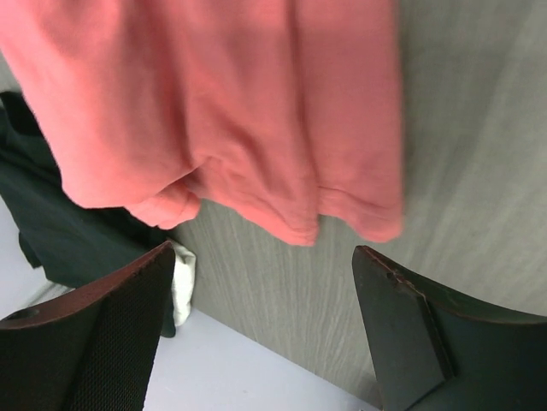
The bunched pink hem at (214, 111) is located 0.069 m from the end effector's fingertips.
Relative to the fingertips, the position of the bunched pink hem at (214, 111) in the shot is higher.
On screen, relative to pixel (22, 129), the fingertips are lower.
